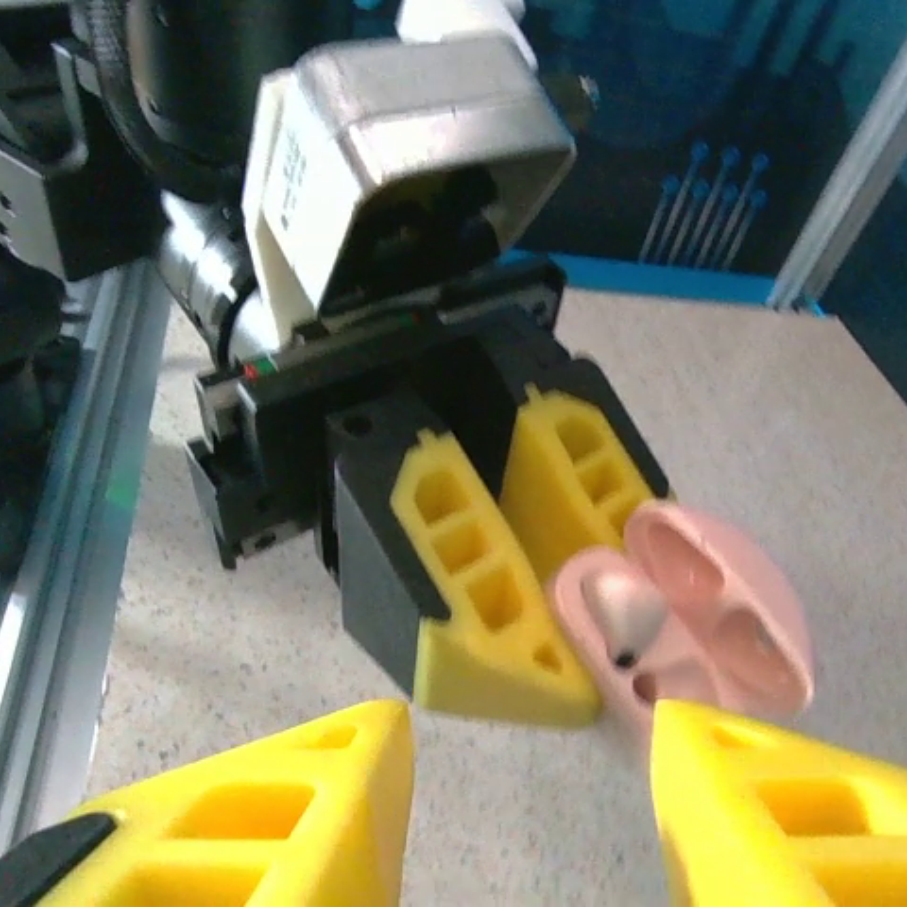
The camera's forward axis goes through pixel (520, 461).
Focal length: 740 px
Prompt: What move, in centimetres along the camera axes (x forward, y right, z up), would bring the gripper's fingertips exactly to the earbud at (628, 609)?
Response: (4.8, 1.9, 0.6)

